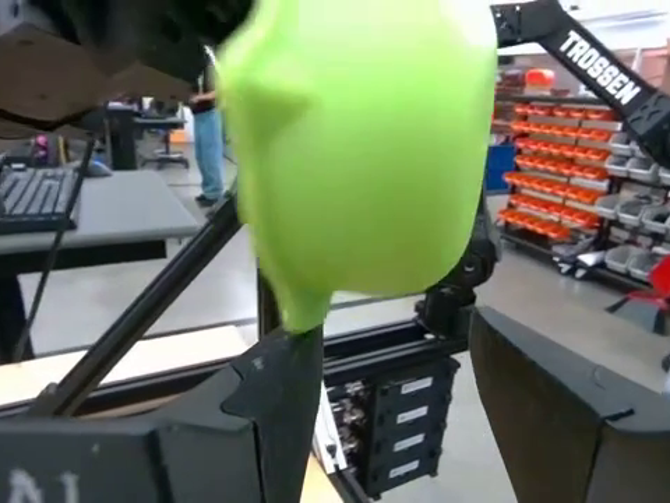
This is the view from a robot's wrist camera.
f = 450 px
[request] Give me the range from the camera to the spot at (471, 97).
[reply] 6.3 cm
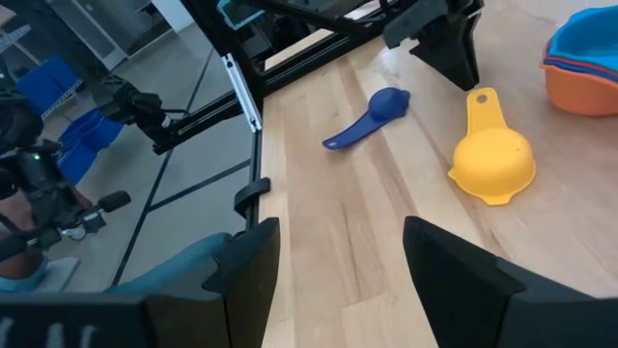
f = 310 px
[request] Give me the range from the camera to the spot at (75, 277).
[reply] 215.6 cm
